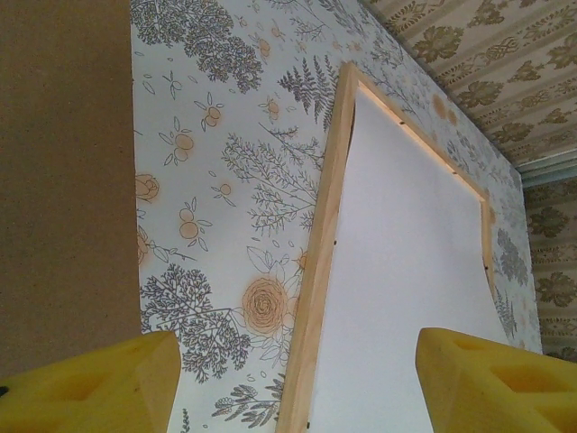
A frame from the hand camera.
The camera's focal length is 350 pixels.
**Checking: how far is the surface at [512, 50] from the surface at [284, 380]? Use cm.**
56 centimetres

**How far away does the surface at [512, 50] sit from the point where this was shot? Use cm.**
52 centimetres

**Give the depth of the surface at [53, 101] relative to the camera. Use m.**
0.19 metres

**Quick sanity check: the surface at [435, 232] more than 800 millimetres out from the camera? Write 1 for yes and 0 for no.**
0

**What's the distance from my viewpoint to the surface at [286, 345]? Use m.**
0.26 metres

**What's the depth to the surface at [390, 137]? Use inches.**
16 inches

